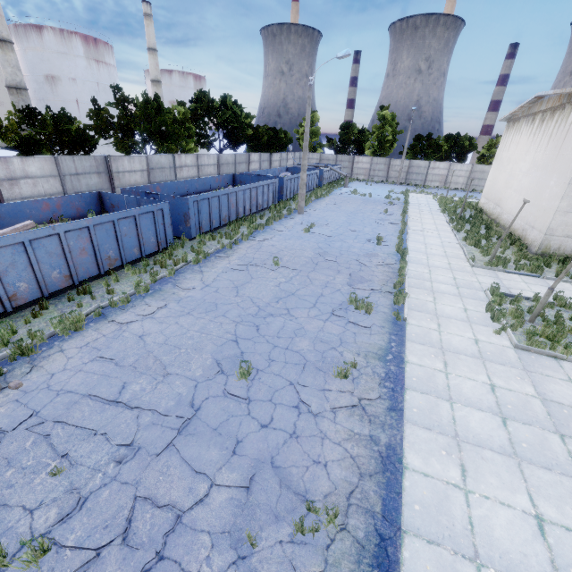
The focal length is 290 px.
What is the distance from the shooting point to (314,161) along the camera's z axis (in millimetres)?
50031

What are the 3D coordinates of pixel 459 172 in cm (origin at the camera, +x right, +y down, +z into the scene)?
(2617, -1716, 4306)

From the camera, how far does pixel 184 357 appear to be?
23.6 ft

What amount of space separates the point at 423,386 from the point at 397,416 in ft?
4.17

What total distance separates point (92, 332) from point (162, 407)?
373 centimetres

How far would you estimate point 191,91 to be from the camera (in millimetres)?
62500

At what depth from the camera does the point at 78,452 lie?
193 inches

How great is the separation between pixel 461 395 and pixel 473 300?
569 centimetres

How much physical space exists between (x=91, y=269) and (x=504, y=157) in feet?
105

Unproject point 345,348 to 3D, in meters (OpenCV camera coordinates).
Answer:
(1.65, 1.73, 7.96)

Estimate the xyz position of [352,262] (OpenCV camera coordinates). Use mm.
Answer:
(3239, -1152, 13914)

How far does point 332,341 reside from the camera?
818 cm

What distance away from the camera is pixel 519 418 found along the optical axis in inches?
242

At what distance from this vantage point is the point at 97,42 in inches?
1673

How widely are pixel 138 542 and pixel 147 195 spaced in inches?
585

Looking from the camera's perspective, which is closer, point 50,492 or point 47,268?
point 50,492

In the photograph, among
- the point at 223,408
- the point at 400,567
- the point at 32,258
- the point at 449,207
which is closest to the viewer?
the point at 400,567

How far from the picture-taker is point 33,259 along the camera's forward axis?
8.53 m

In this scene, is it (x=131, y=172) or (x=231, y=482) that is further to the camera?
(x=131, y=172)

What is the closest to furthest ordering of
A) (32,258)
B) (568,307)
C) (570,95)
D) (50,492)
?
(50,492) < (32,258) < (568,307) < (570,95)

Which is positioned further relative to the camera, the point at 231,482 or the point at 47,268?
the point at 47,268

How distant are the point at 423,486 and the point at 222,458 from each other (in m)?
3.41

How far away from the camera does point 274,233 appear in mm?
17516
